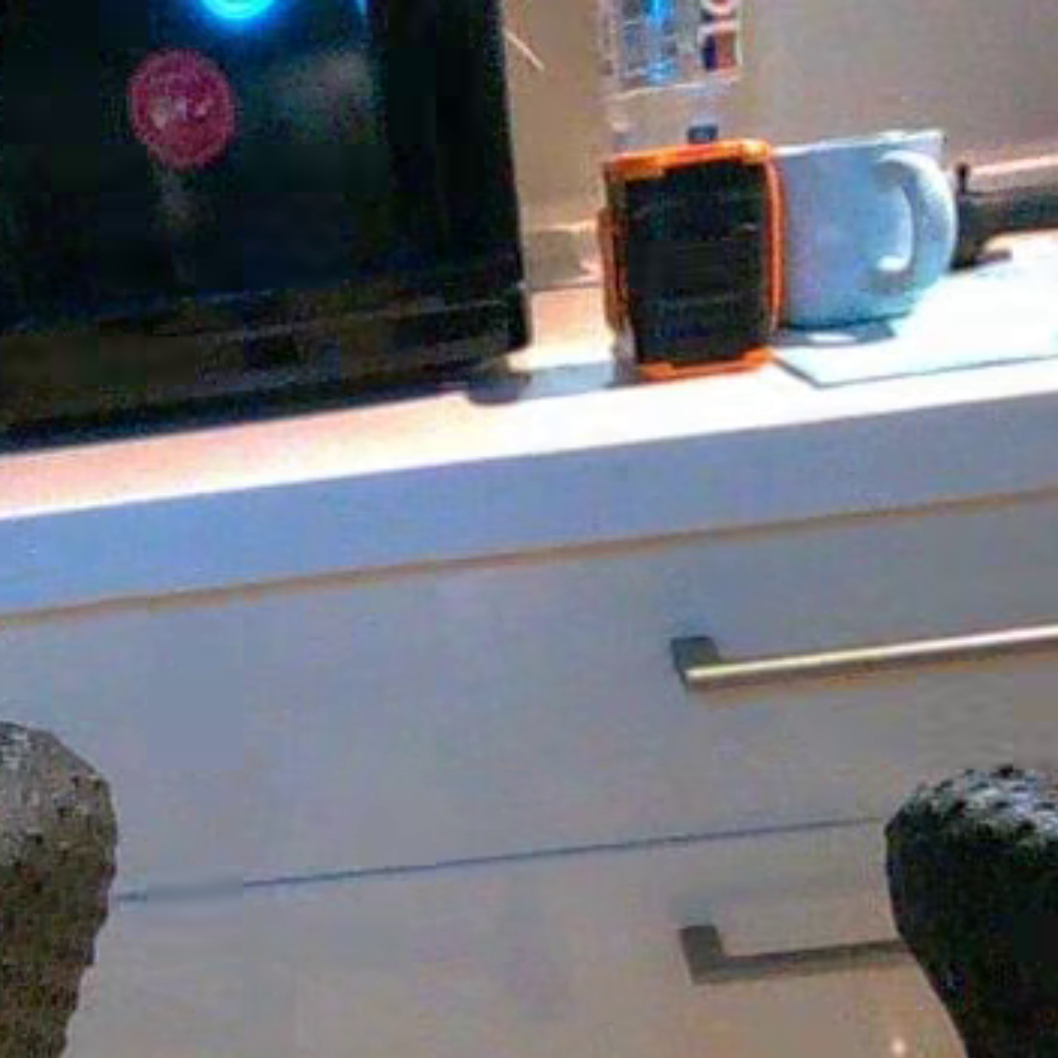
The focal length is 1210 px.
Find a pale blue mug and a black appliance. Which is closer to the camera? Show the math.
Pale blue mug: pixel (867, 202), depth ≈ 48.2 cm
Black appliance: pixel (199, 166), depth ≈ 53.1 cm
Comparison: 48.2 < 53.1
Closer: pale blue mug
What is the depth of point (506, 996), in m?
0.463
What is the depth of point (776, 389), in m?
0.427
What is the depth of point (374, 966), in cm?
45.8
